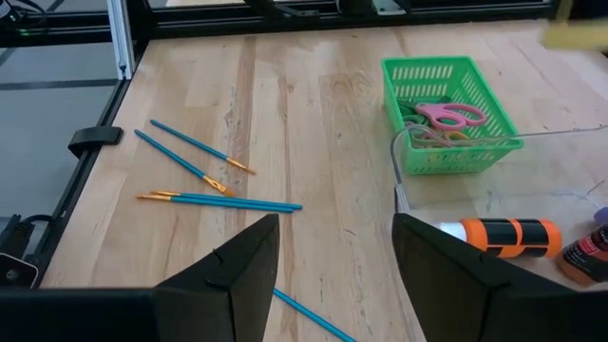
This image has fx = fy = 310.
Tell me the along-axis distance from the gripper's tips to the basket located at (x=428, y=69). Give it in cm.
31.4
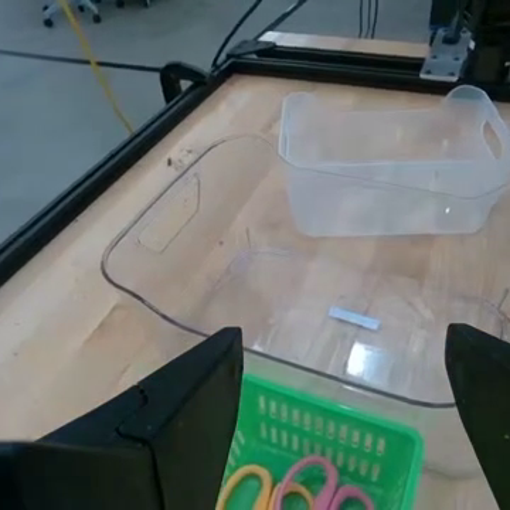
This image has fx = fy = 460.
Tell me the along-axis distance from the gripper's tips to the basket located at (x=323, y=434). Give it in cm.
10.8
